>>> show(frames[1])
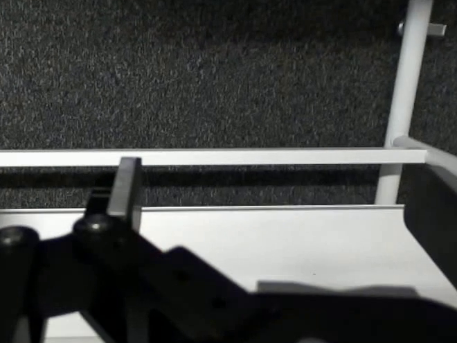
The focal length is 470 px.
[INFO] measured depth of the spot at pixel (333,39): 103.3 cm
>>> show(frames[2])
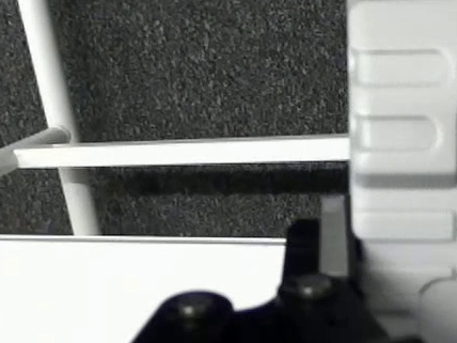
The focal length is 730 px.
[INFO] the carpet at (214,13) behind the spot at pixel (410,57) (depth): 89.2 cm
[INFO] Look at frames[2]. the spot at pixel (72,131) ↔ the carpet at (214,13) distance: 26.4 cm
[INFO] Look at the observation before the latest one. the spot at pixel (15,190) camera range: 99.3 cm
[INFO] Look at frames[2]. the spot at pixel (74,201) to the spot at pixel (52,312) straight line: 70.7 cm
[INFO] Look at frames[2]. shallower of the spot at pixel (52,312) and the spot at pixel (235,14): the spot at pixel (52,312)
